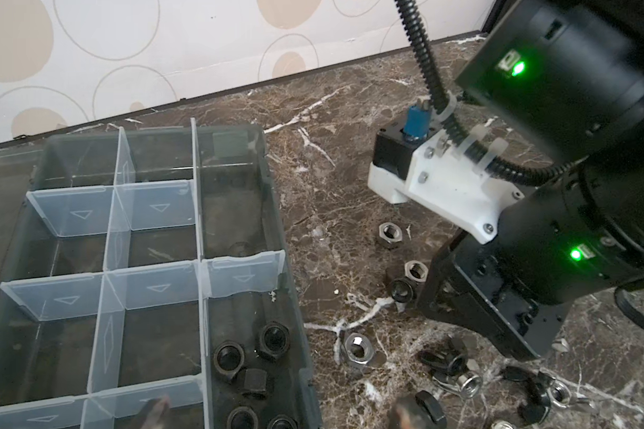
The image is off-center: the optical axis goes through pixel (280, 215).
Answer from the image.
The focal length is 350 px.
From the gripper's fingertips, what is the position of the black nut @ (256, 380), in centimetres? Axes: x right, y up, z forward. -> (-1.5, -5.1, 13.9)
